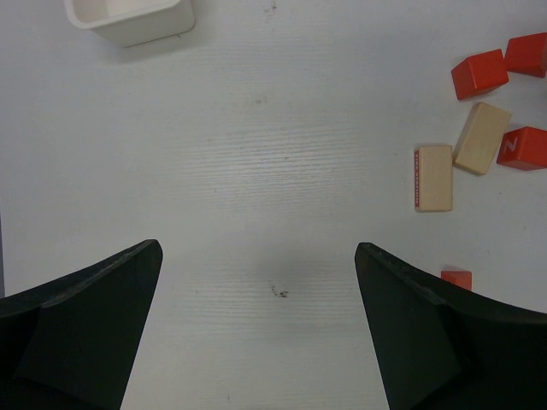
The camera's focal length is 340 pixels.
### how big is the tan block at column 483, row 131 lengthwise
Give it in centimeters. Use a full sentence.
The overall length of the tan block at column 483, row 131 works out to 6.0cm.

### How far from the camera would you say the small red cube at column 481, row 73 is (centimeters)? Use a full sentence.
The distance between the lens and the small red cube at column 481, row 73 is 28.0cm.

